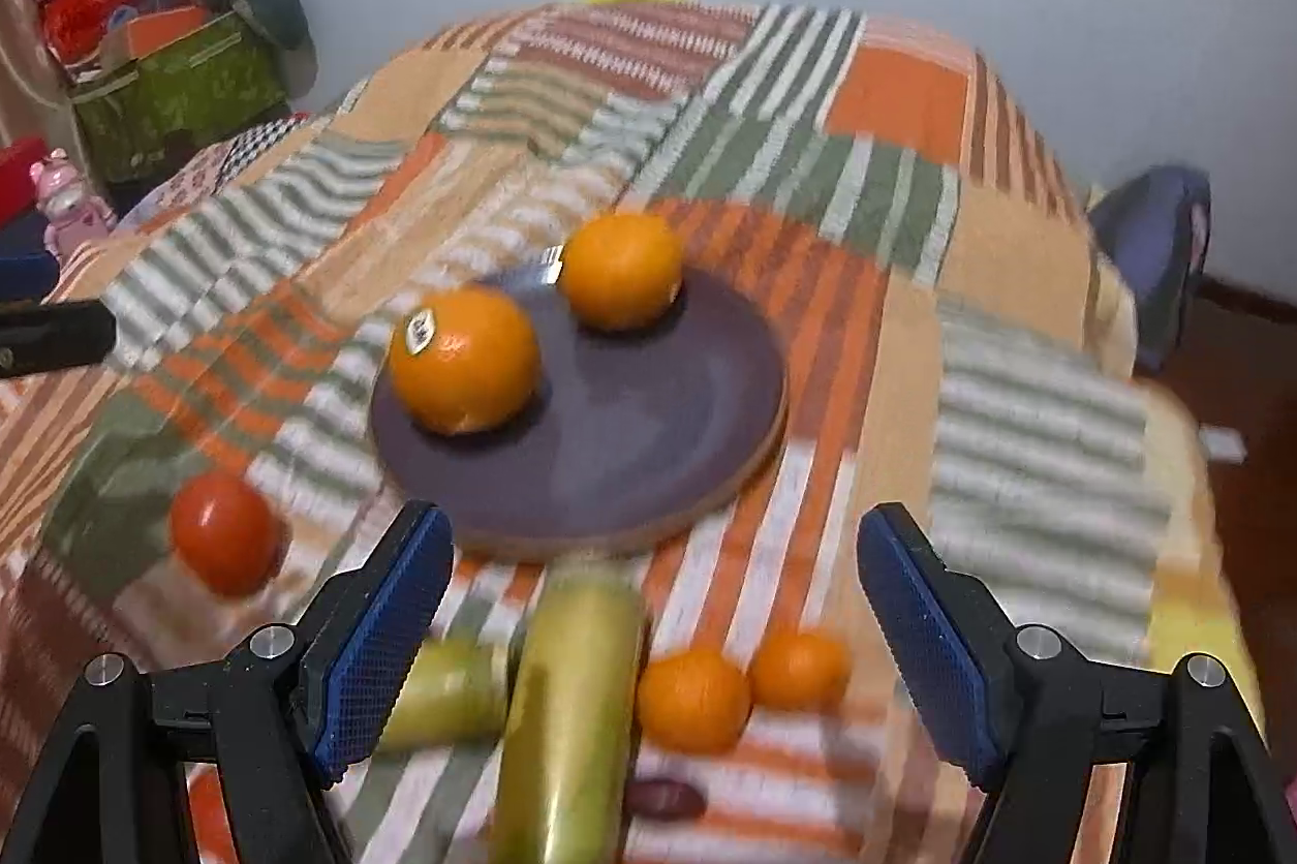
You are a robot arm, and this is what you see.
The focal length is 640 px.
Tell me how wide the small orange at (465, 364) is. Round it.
0.06 m
